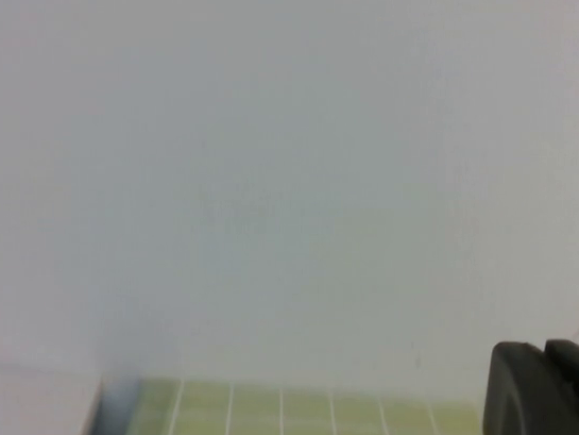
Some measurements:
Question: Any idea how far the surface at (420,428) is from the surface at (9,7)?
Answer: 53.1 centimeters.

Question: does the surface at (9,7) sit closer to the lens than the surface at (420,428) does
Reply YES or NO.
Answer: YES.

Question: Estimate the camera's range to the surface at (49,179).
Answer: 58.5 centimeters.

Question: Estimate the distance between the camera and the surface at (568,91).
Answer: 56.8 centimeters.

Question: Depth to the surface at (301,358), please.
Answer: 67.2 centimeters.

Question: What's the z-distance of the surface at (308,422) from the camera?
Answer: 62.6 centimeters.

